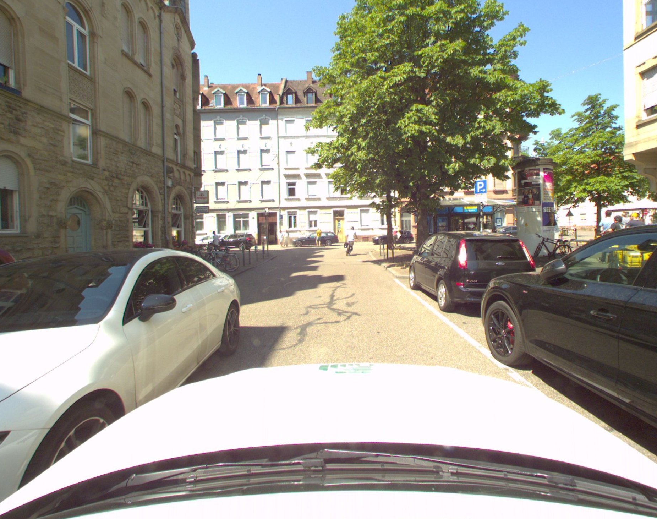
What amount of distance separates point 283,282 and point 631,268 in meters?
9.53

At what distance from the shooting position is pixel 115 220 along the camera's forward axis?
13.6 m

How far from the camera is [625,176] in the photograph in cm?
2221

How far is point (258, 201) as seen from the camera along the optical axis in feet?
130

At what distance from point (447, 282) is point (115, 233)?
12.8 m

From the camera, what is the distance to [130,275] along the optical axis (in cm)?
280

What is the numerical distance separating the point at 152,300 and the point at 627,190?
2766 cm

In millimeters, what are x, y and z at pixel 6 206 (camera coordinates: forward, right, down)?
(10585, -9607, -1583)

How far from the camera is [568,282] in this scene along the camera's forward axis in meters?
3.02

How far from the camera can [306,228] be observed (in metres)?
39.7

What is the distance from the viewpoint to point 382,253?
2064cm

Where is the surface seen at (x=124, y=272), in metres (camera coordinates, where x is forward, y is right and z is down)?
(2.71, -1.56, 0.09)

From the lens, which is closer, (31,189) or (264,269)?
(31,189)

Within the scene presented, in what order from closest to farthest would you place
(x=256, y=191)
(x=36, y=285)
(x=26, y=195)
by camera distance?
(x=36, y=285)
(x=26, y=195)
(x=256, y=191)

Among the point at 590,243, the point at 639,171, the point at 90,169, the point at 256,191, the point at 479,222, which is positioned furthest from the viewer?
the point at 256,191

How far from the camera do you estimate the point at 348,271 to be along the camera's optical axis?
13.6 metres

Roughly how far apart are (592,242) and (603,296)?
632 mm

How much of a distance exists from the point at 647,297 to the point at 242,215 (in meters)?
39.9

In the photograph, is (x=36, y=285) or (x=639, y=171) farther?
(x=639, y=171)

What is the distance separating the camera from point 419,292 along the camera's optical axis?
352 inches

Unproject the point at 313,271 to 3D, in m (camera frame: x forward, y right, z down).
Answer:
(13.78, -0.55, 0.45)

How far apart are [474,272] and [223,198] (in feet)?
123

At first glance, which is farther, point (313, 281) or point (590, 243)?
point (313, 281)
